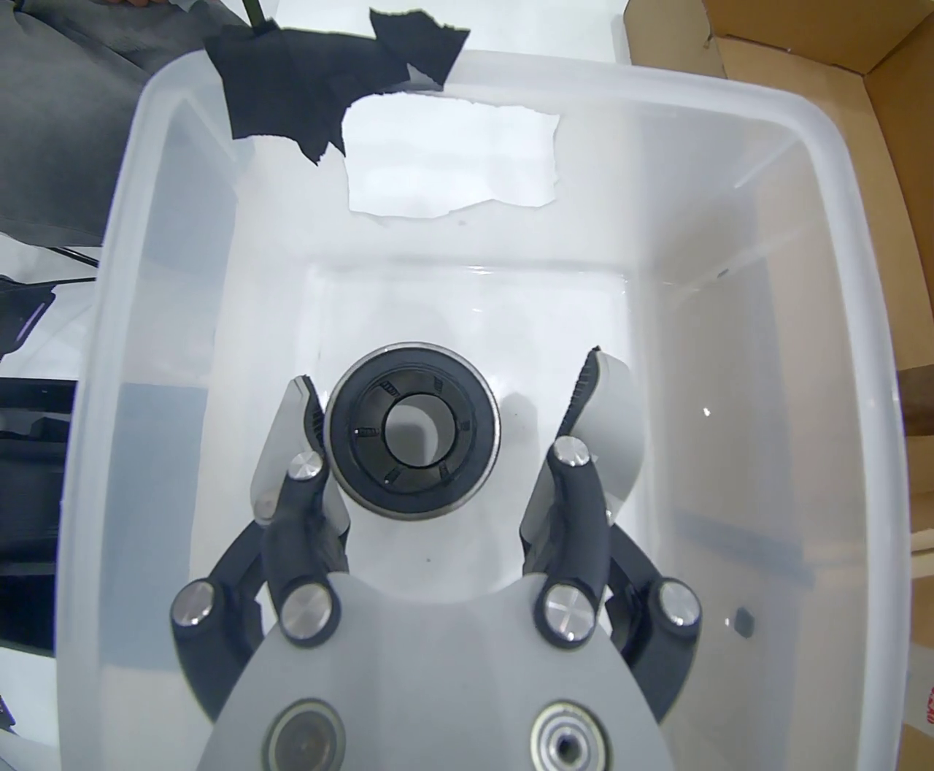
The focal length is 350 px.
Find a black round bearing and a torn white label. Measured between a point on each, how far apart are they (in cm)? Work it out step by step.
Black round bearing: pixel (397, 488), depth ~ 10.0 cm
Torn white label: pixel (419, 156), depth ~ 11.6 cm
Gap across the image ~ 10.6 cm
Depth gap = 11.6 - 10.0 = 1.6 cm
Distance = sqrt(gap across the image**2 + depth gap**2) = sqrt(10.6**2 + 1.6**2) = 10.7 cm
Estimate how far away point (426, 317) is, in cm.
17.8
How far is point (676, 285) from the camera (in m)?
0.156
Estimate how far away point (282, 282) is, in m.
0.176
